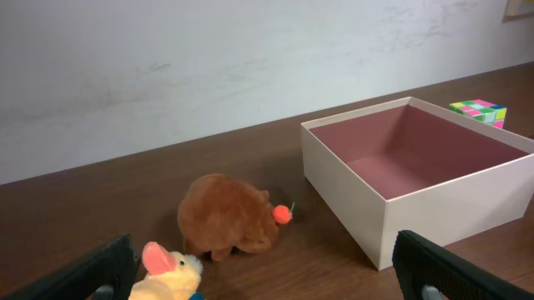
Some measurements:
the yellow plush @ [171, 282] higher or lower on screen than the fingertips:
lower
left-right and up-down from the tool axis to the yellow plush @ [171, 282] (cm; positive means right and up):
(-8.6, -13.9)
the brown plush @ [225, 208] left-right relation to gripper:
left
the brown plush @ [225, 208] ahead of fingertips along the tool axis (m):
0.157
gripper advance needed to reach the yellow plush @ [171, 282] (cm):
9.3
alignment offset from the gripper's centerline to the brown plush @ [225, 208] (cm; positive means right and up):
(-4.4, -10.7)
